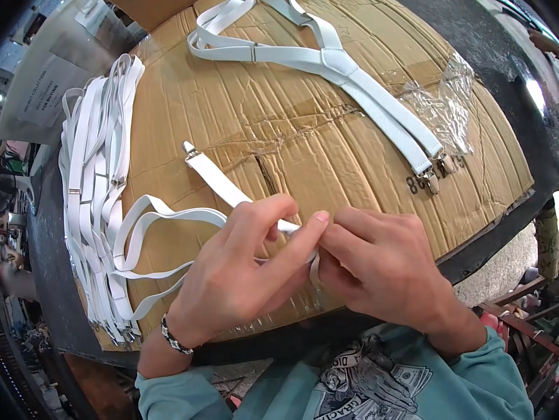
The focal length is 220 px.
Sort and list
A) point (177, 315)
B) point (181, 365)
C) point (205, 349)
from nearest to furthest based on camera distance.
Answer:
point (177, 315) → point (181, 365) → point (205, 349)

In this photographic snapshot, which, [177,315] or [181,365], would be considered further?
[181,365]

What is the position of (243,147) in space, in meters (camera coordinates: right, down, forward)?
(-0.046, -0.079, 0.264)

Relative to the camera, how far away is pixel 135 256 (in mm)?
275

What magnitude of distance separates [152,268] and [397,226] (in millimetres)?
330

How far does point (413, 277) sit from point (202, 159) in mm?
267

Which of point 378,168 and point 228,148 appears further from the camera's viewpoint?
point 228,148

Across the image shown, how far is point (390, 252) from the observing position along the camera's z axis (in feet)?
0.382

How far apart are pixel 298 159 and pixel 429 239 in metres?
0.181

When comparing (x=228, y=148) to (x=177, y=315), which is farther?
(x=228, y=148)

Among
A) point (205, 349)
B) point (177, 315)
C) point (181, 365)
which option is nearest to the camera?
point (177, 315)

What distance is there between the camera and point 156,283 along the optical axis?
277mm

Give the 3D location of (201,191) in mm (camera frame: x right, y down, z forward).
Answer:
(-104, -25, 274)

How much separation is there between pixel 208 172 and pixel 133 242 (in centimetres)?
16.1

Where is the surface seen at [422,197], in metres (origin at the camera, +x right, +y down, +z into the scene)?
(0.163, -0.015, 0.207)

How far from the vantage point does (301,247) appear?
0.449 ft

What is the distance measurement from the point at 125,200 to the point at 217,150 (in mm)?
196

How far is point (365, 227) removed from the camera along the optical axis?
13.9cm

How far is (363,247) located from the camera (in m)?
0.129

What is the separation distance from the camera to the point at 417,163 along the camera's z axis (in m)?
0.206

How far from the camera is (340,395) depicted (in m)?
0.177

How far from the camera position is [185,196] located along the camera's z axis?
0.912 ft

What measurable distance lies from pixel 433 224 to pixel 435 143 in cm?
9.8
